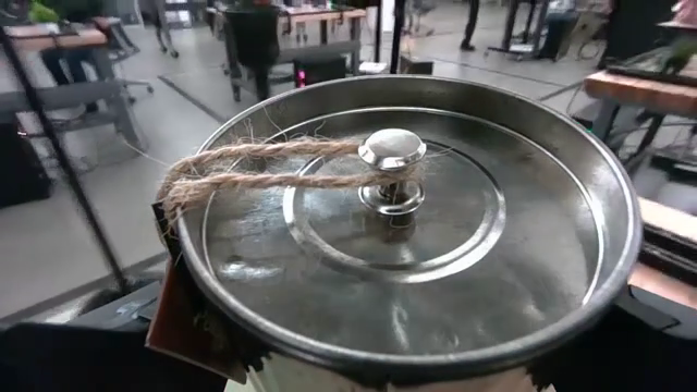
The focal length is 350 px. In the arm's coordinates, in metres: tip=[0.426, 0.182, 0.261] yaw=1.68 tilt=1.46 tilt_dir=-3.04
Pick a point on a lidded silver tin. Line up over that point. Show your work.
Lidded silver tin: pixel (403, 218)
Going straight down, the gripper lands at: (383, 260)
Offset right in the image ≈ 0.002 m
Offset up in the image ≈ -0.005 m, ignoring height (the point only appears above the landing spot because of the viewpoint)
Image right, in the arm's axes = (cos(yaw), sin(yaw)) = (cos(1.68), sin(1.68)) = (-0.109, 0.994)
Image up, in the arm's axes = (-sin(yaw), cos(yaw)) = (-0.994, -0.109)
Move = offset right × image right + offset up × image up = 0.002 × (-0.109, 0.994) + (-0.005) × (-0.994, -0.109) = (0.005, 0.003) m
Goal = tip + move = (0.426, 0.182) + (0.005, 0.003) = (0.431, 0.185) m
Distance to move = √(0.005² + 0.003²) = 0.006 m
Lined up already (within 0.02 m)? 0.006 < 0.02, so yes
